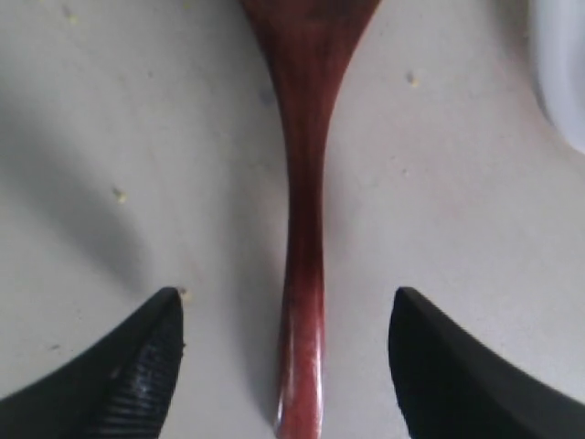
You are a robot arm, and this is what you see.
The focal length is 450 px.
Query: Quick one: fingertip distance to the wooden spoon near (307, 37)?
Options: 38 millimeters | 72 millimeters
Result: 72 millimeters
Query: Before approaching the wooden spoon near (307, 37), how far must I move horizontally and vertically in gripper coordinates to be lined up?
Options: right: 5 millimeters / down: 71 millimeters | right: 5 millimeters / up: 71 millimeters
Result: right: 5 millimeters / up: 71 millimeters
